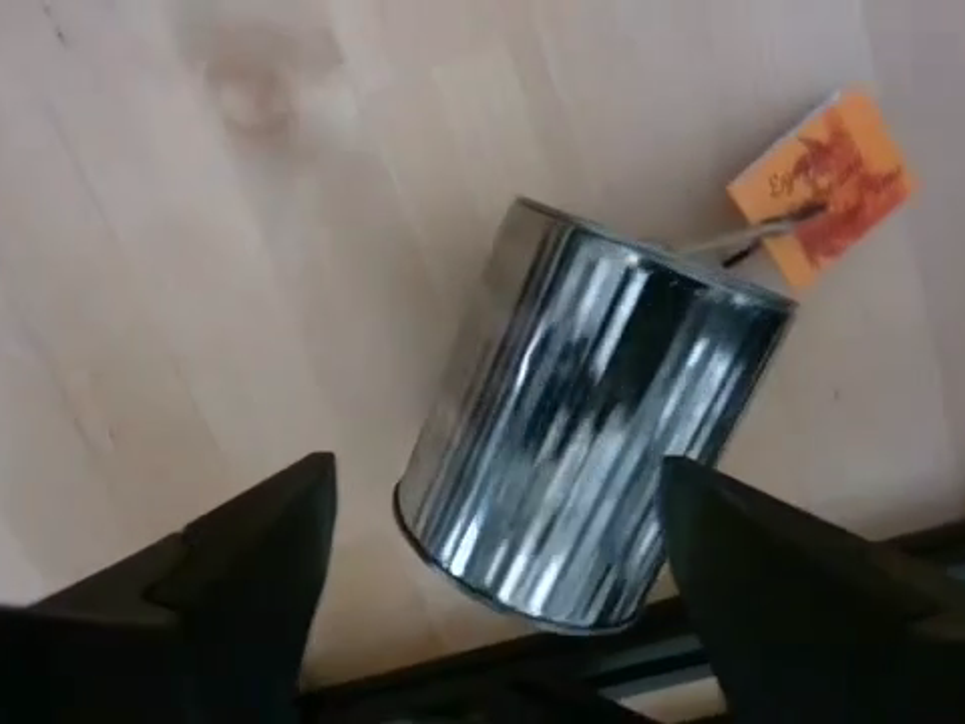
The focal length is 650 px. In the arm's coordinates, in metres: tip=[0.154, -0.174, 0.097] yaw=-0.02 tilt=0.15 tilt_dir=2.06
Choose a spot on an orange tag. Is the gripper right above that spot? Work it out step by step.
Orange tag: pixel (837, 167)
Where the gripper would land: (490, 355)
Offset right in the image ≈ 0.099 m
Offset up in the image ≈ 0.059 m
Image right, in the arm's axes = (cos(yaw), sin(yaw)) = (cos(-0.02), sin(-0.02)) = (1.000, -0.020)
Image up, in the arm's axes = (-sin(yaw), cos(yaw)) = (0.020, 1.000)
Move = offset right × image right + offset up × image up = 0.099 × (1.000, -0.020) + 0.059 × (0.020, 1.000) = (0.100, 0.057) m
New position = tip + move = (0.154, -0.174) + (0.100, 0.057) = (0.254, -0.117) m
Distance to move = √(0.100² + 0.057²) = 0.115 m
Lined up (within 0.02 m)? 0.115 ≥ 0.02, so no
